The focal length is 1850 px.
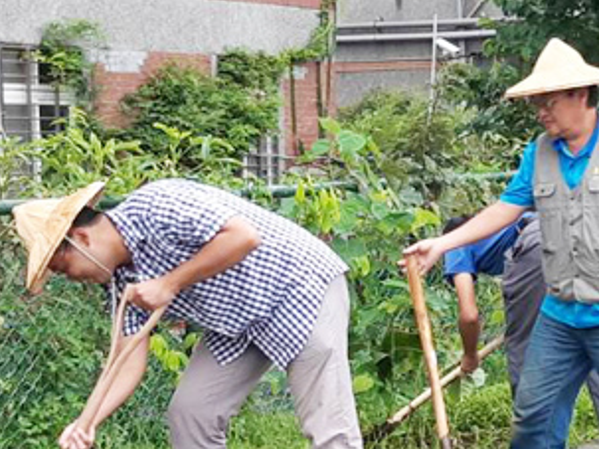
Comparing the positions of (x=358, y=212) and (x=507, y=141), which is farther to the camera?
(x=507, y=141)

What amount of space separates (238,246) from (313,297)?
41 cm

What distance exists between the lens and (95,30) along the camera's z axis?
1661 centimetres

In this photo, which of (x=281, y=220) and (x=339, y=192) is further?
(x=339, y=192)

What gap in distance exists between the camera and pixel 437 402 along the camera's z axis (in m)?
6.83

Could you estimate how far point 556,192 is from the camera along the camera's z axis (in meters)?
6.80

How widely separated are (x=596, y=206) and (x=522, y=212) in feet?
1.42

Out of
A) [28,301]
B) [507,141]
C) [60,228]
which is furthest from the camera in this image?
[507,141]

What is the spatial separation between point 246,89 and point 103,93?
5.51 ft

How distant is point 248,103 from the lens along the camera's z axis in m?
17.6

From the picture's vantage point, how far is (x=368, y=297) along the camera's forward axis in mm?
8297

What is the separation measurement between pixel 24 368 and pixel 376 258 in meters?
1.84

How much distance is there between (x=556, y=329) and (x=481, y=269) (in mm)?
941

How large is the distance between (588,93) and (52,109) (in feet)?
35.2

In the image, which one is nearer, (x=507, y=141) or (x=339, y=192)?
(x=339, y=192)

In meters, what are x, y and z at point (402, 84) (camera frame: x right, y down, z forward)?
(1.63, -2.22, 29.45)

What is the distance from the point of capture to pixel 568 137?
22.2ft

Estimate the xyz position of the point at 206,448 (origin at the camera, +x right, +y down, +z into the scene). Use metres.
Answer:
(-0.32, 0.77, 6.32)

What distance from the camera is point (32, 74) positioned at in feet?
54.6

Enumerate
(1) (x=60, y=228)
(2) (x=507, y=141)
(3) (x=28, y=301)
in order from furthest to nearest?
(2) (x=507, y=141)
(3) (x=28, y=301)
(1) (x=60, y=228)

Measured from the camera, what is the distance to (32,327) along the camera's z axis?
737 centimetres

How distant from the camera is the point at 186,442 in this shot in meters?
6.30

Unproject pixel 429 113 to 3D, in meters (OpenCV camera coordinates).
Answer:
(1.14, -0.97, 16.24)
